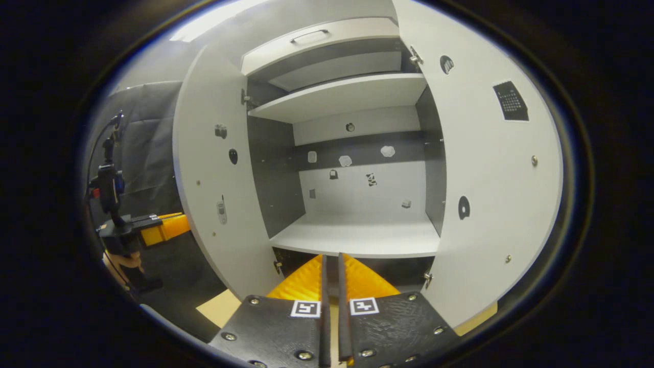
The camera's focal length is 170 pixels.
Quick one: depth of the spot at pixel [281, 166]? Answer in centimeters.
59.8 cm
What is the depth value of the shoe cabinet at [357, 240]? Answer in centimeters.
43.4 cm
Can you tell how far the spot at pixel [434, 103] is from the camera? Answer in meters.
0.275 m
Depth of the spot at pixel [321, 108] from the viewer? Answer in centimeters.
49.2 cm
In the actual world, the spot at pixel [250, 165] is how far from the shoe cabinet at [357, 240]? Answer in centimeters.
40.3 cm
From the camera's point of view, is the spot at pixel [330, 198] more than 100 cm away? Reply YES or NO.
NO
